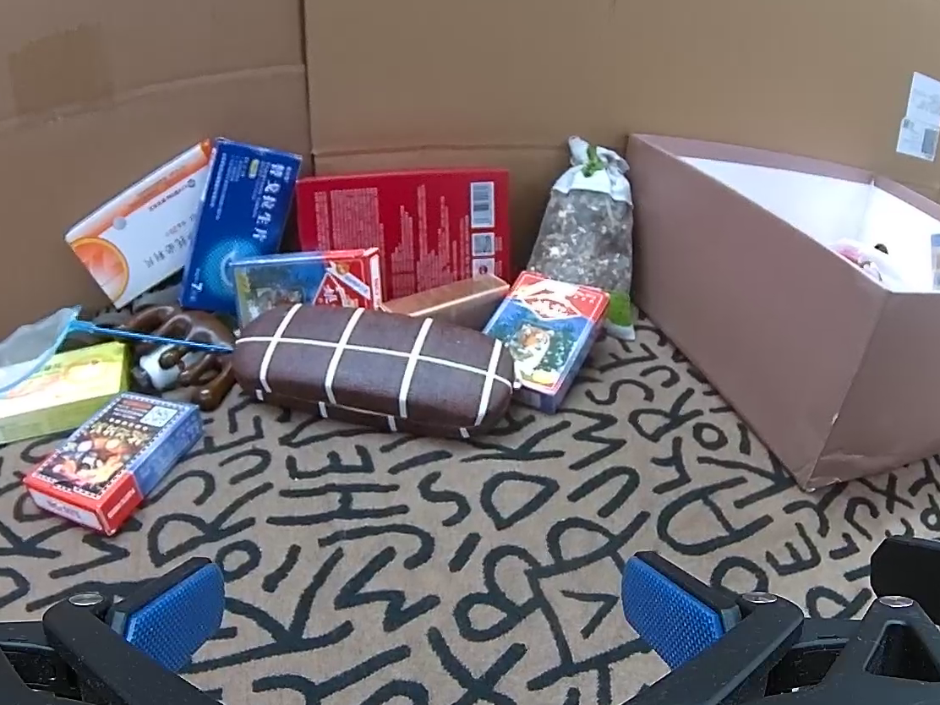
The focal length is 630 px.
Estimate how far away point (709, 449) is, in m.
0.314
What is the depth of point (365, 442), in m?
0.321
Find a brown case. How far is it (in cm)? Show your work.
Pixel: (374, 368)
Edges: (236, 349), (512, 388)
Apparent size = √((512 − 236)² + (388 − 349)²) = 279 px
True size ≈ 15.1 cm
Depth = focal length × true size / apparent size = 630 × 15.1 / 279 = 34.1 cm
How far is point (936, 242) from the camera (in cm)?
34.1
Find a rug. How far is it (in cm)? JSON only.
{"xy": [425, 585], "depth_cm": 24.4}
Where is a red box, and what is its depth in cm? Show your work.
Pixel: (439, 223)
Edges: (300, 239), (509, 230)
Apparent size = √((509 − 300)² + (239 − 230)²) = 209 px
True size ≈ 13.4 cm
Depth = focal length × true size / apparent size = 630 × 13.4 / 209 = 40.4 cm
